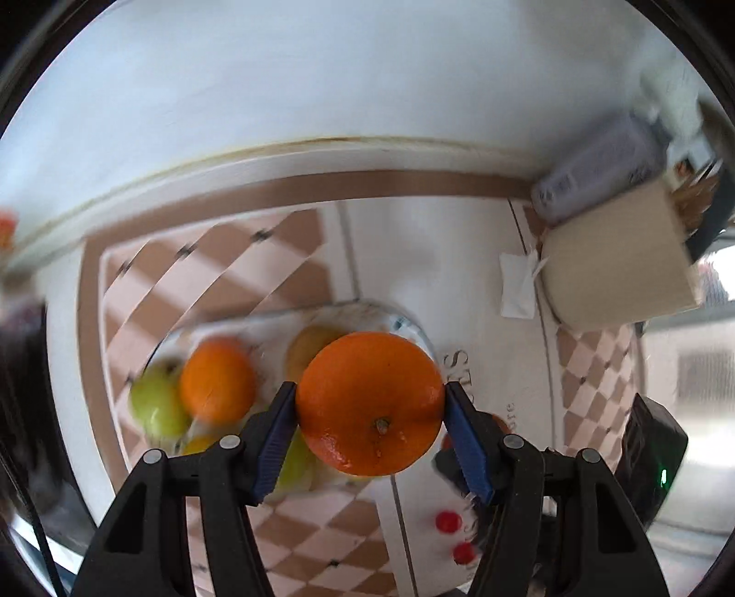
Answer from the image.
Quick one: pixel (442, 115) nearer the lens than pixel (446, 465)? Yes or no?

No.

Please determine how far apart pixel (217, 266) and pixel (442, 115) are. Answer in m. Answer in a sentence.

The distance of pixel (217, 266) from pixel (442, 115) is about 0.265 m.

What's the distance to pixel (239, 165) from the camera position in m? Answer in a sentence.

The camera depth at pixel (239, 165) is 0.224 m.

